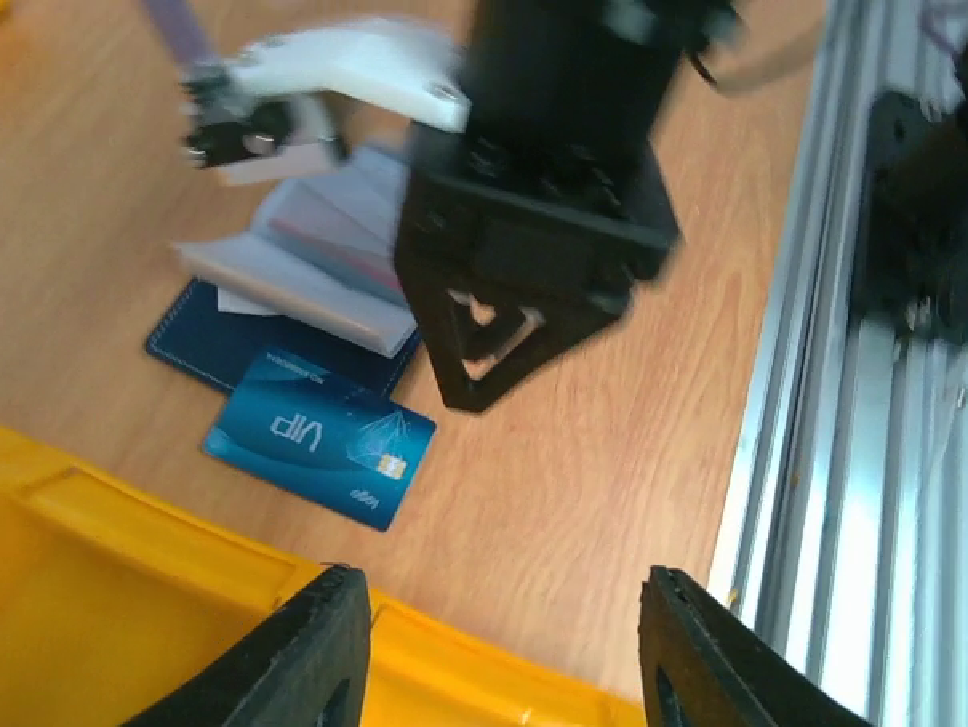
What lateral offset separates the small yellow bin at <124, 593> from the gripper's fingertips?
14.5 cm to the left
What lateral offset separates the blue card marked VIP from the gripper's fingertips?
9.1 cm to the left
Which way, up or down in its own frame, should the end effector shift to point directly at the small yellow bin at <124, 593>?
down
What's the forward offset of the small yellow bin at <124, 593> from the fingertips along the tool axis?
10.3 cm
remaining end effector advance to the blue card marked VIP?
16.2 cm
